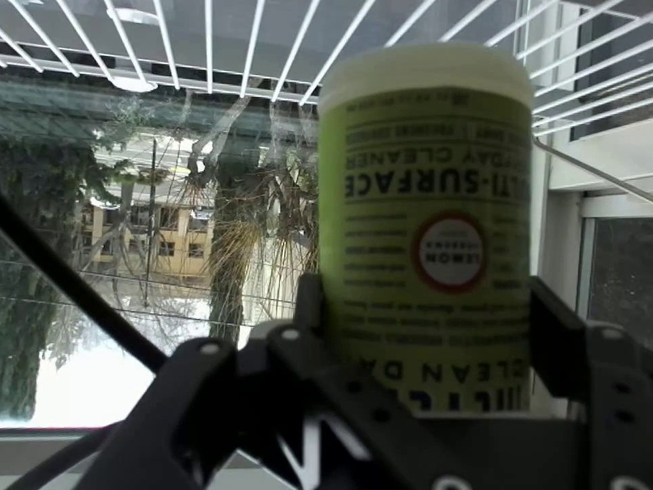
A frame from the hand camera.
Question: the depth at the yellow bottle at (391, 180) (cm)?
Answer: ~13 cm.

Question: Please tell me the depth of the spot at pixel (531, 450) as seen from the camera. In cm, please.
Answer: ~9 cm.

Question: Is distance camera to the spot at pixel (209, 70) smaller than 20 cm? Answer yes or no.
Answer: No.

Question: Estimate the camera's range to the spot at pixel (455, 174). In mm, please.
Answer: ~129 mm.

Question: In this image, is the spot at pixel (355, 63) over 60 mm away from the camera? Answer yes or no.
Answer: Yes.

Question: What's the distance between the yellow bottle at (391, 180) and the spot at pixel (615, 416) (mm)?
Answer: ~73 mm.

